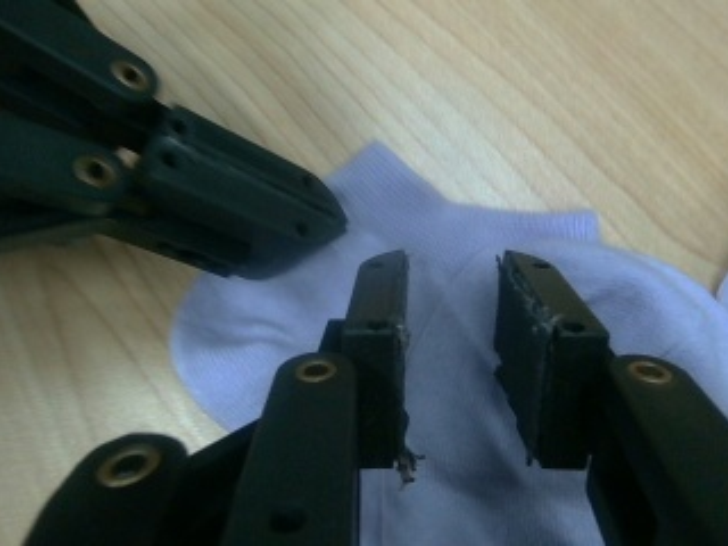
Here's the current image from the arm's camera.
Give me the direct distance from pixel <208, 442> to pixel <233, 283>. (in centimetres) 3.6
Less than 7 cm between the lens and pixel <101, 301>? No
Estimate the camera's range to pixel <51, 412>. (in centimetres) 11.6
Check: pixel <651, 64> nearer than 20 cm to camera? Yes
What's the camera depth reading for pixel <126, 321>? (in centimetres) 12.1
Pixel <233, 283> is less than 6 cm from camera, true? No
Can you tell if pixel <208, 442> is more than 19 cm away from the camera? No
